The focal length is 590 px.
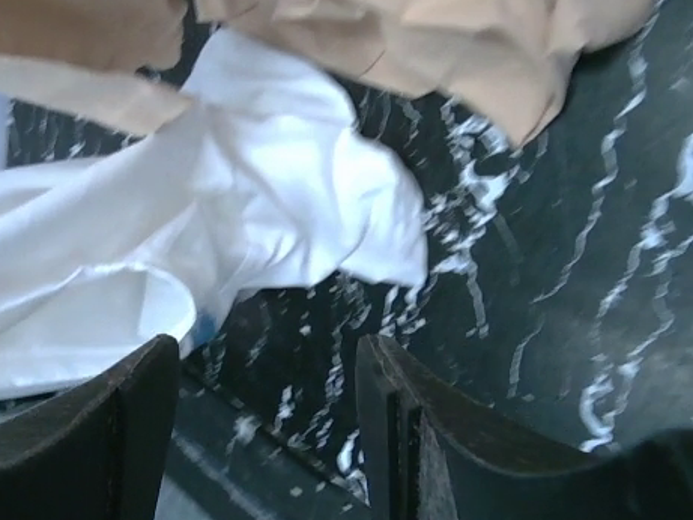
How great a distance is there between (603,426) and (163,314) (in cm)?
24.9

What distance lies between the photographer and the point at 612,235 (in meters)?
0.32

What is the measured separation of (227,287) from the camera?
37.4 centimetres

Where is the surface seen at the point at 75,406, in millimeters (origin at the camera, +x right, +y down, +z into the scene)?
(-43, 23, 90)

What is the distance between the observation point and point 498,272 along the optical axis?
1.167 feet

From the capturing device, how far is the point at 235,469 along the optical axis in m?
0.51

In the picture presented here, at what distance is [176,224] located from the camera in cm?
32.8

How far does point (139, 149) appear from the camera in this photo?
0.30 meters

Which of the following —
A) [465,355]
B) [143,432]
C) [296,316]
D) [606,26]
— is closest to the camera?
[143,432]

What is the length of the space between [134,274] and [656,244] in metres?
0.27

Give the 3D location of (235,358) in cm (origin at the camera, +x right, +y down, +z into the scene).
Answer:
(-9.5, 8.4, 49.8)

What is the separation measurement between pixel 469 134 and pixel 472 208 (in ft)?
0.14

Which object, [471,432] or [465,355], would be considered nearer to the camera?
[471,432]

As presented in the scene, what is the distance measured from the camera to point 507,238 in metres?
0.35

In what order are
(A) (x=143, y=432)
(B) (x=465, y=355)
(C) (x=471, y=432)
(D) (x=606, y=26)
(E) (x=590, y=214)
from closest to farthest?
1. (C) (x=471, y=432)
2. (A) (x=143, y=432)
3. (D) (x=606, y=26)
4. (E) (x=590, y=214)
5. (B) (x=465, y=355)

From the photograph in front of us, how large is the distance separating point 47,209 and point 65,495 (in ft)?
0.76

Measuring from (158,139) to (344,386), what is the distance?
8.71 inches

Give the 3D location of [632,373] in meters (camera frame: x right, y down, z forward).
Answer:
(0.149, 0.059, 0.318)

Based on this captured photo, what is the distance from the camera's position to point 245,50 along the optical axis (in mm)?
437

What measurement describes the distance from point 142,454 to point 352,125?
1.013 ft

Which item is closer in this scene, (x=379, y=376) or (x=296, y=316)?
(x=379, y=376)

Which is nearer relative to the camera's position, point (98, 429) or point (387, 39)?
point (98, 429)

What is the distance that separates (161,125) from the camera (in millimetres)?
307
